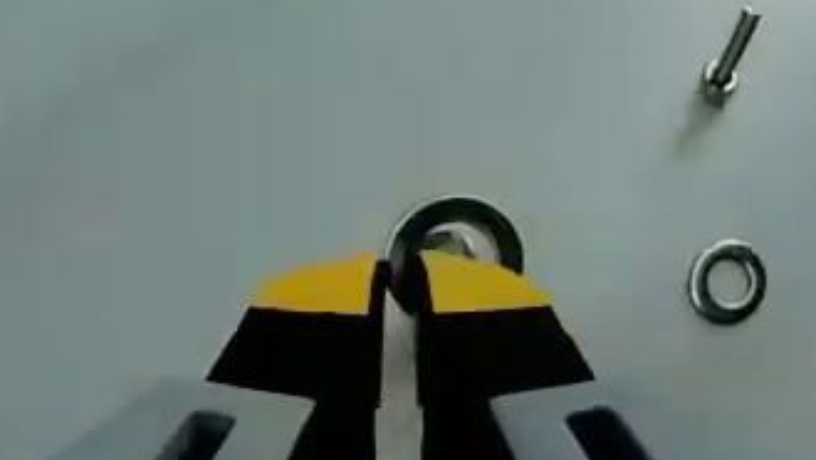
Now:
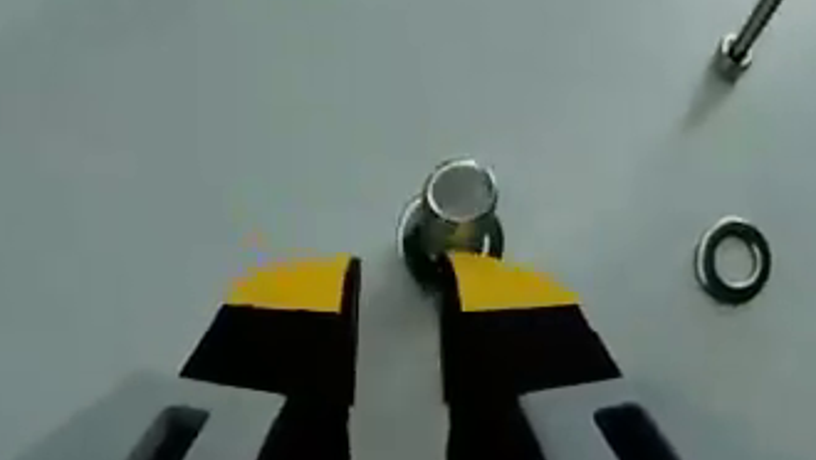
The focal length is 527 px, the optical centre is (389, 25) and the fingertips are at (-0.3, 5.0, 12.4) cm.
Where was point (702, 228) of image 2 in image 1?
[695, 253]
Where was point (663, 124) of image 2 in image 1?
[651, 154]
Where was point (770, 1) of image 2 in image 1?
[745, 28]
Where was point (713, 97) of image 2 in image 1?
[700, 123]
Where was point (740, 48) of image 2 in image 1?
[723, 73]
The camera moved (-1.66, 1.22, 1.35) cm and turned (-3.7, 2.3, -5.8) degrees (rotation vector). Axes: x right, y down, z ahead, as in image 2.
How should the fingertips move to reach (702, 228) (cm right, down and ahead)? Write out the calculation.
Same point in image 1: (695, 253)
Lens distortion: too large to triangulate
Estimated depth ≈ 17.0 cm
Right of the camera ≈ 12.4 cm
Down from the camera ≈ 8.0 cm
From the fingertips = (right, down, depth) − fingertips = (12.4, 8.0, 17.0) − (-0.3, 5.0, 12.4) = (12.7, 3.0, 4.6) cm
If I closed now, would that point be between the fingertips? no
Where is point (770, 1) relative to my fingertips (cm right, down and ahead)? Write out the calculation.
Same point in image 1: (745, 28)
Lens distortion: too large to triangulate
Estimated depth ≈ 17.8 cm
Right of the camera ≈ 15.9 cm
Down from the camera ≈ -1.0 cm
From the fingertips = (right, down, depth) − fingertips = (15.9, -1.0, 17.8) − (-0.3, 5.0, 12.4) = (16.2, -6.0, 5.4) cm
If I closed now, would that point be between the fingertips? no
